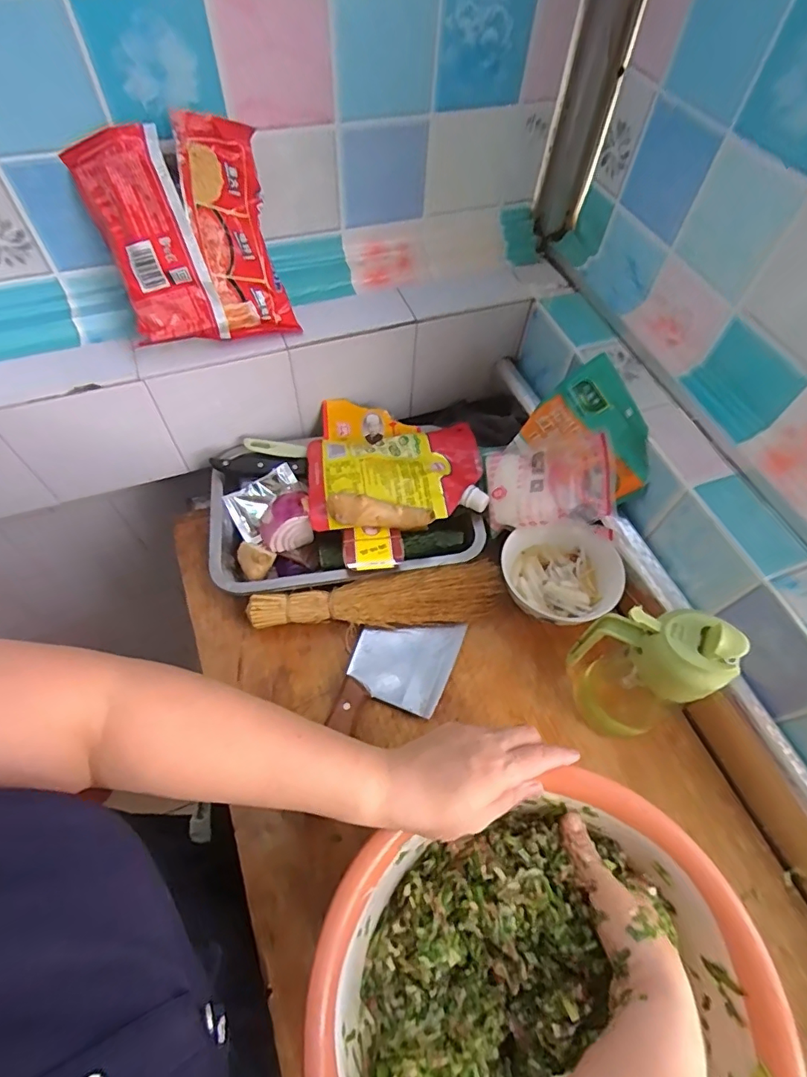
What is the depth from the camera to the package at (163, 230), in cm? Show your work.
Edge pixels: (180, 110), (235, 339)
True size parallel to the image plane: about 22.2 cm
Size in pixels = sqrt((235 - 180)^2 + (339 - 110)^2) = 236 px
Focal length: about 510 px
Distance = focal length * true size / size in pixels = 510 * 22.2 / 236 = 48.0 cm
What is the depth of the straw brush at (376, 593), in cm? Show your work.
Edge pixels: (252, 625), (503, 586)
True size parallel to the image plane: about 26.6 cm
Size in pixels = sqrt((503 - 252)^2 + (625 - 586)^2) = 254 px
Distance = focal length * true size / size in pixels = 510 * 26.6 / 254 = 53.4 cm
